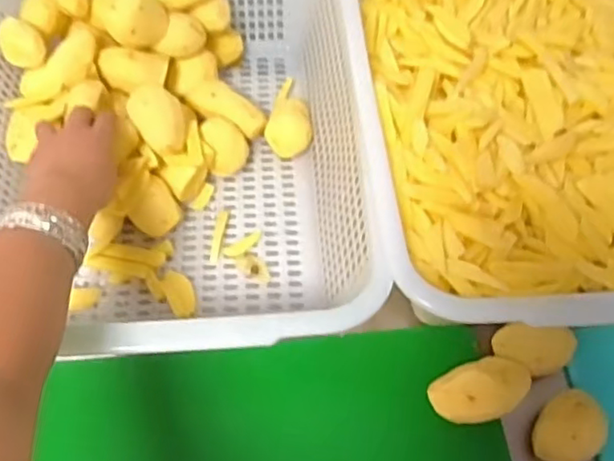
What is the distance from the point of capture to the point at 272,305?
590mm

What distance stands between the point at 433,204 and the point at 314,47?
0.261 meters

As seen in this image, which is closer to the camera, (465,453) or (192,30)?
(465,453)

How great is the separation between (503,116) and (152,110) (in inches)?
12.83

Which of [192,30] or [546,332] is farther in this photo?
[192,30]

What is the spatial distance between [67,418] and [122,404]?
51 mm

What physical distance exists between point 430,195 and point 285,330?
172mm

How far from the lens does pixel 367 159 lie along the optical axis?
51.3 cm

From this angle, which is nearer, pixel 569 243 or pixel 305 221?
pixel 569 243

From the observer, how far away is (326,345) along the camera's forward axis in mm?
562

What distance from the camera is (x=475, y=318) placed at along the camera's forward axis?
46.1 centimetres

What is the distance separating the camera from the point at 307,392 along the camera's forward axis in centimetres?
55.0

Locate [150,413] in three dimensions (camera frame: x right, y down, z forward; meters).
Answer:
(-0.138, 0.161, 0.545)

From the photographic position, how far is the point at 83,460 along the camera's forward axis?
53.6 cm

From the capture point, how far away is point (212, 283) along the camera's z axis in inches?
23.60

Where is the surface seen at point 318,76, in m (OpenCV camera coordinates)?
(0.012, -0.167, 0.681)

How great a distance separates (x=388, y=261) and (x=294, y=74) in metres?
0.352

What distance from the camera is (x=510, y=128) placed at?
0.547 m

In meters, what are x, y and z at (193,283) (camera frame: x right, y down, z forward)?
(-0.110, 0.051, 0.597)

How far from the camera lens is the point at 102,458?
537 millimetres

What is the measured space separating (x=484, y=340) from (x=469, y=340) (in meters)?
0.014
